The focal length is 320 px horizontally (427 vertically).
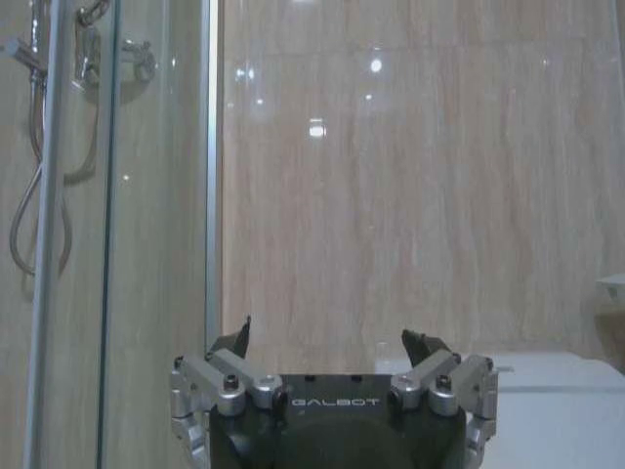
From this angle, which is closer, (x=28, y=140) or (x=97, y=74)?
(x=97, y=74)

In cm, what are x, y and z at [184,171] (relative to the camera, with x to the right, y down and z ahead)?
(-29.3, -11.5, 71.7)

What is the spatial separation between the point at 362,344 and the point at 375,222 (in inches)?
9.18

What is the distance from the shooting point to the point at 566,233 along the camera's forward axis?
760mm

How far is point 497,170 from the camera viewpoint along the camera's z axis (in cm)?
80.2

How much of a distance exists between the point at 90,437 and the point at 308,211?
22.22 inches

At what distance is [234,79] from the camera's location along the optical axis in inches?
35.71

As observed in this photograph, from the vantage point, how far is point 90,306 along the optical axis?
15.96 inches

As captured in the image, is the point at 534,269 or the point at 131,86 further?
the point at 534,269

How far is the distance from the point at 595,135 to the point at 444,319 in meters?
0.525

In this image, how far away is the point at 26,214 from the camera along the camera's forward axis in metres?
0.842

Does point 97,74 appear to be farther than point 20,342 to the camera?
No

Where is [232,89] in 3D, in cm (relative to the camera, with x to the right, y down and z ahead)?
(-22.9, -32.2, 90.3)

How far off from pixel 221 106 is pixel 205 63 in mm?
88

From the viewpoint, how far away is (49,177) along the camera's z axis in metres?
0.383

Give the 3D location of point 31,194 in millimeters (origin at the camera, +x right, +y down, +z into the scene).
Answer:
(-749, -89, 840)

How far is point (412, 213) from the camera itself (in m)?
0.809

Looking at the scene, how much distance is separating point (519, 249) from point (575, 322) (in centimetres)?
17.6

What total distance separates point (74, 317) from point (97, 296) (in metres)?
0.031

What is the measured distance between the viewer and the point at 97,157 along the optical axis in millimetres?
436

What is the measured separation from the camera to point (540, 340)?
0.739 metres
